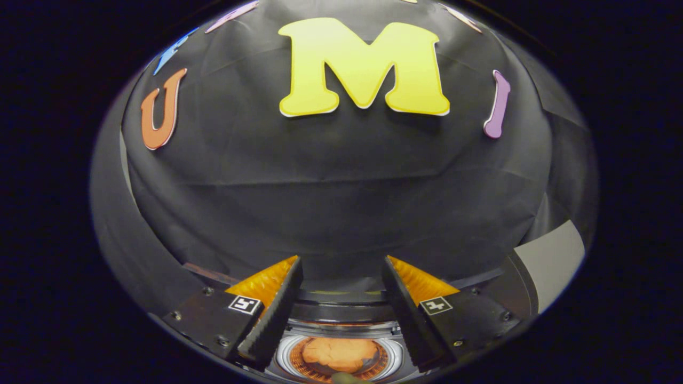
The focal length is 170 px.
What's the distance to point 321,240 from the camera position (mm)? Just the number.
526
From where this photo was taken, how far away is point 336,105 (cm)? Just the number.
29.6
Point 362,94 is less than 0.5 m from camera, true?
yes
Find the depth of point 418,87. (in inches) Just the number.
10.7
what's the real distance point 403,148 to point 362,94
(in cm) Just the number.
16.7
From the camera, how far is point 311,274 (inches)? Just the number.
25.5
